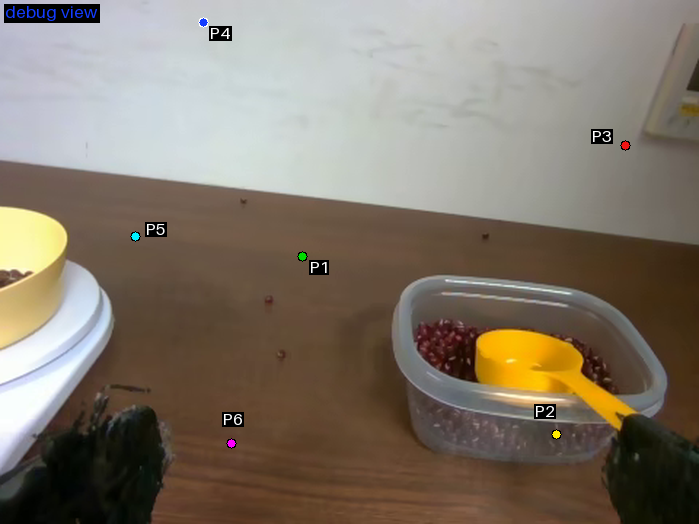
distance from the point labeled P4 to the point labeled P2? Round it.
53 centimetres
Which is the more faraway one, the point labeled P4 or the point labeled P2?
the point labeled P4
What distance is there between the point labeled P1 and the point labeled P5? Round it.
17 centimetres
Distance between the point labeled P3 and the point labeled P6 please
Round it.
56 centimetres
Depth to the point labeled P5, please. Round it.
50 centimetres
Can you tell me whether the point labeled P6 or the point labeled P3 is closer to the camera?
the point labeled P6
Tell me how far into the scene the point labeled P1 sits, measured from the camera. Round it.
49 centimetres
